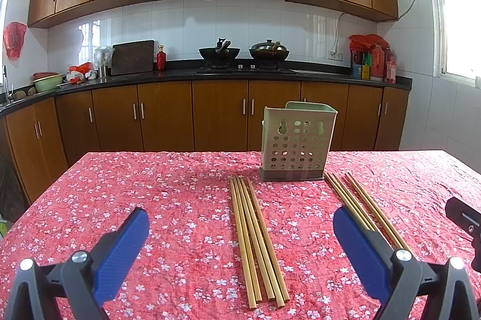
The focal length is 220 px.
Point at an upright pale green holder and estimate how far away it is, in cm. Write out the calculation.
Pixel: (297, 144)
Opposite edges: (297, 181), (300, 101)
Apparent size = sqrt((300 - 297)^2 + (181 - 101)^2) = 80 px
Actual size: about 15.6 cm
Depth = focal length * actual size / apparent size = 220 * 15.6 / 80 = 42.9 cm
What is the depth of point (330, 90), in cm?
152.3
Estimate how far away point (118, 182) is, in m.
0.389
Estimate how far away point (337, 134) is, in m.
1.677
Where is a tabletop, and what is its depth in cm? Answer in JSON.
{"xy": [98, 202], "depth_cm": 32.2}
